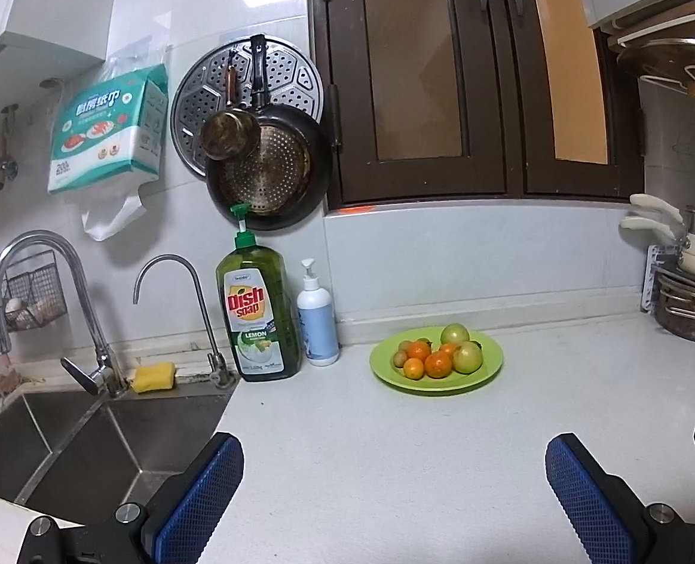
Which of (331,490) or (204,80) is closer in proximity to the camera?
(331,490)

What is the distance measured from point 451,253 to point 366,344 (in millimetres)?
238

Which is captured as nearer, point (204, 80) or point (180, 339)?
point (204, 80)

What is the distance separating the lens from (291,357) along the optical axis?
61.1cm

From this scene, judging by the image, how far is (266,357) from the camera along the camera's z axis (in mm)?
590

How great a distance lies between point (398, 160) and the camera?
69.7 centimetres

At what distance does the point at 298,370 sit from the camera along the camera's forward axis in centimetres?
62.8

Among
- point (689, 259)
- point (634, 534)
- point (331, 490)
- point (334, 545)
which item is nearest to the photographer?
point (634, 534)

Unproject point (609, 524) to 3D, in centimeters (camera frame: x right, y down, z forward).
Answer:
(6.0, 5.6, 5.5)

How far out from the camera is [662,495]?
0.737 feet

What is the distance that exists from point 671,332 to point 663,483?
47.9 cm

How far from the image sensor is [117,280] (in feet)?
2.279

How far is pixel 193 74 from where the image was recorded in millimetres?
579

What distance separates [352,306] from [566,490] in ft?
2.053

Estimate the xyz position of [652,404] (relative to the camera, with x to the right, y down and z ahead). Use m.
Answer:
(0.434, 0.163, 0.368)

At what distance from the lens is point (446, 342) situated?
0.598 meters

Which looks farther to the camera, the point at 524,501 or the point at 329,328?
the point at 329,328

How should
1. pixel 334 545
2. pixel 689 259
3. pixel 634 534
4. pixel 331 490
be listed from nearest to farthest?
pixel 634 534 < pixel 334 545 < pixel 331 490 < pixel 689 259

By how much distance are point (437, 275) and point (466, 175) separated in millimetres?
219

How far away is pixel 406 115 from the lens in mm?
687

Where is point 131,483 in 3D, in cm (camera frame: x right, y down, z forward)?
(-50.3, 42.0, 62.4)

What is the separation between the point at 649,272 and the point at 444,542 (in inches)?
29.48

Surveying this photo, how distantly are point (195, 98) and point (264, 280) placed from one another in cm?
38.5
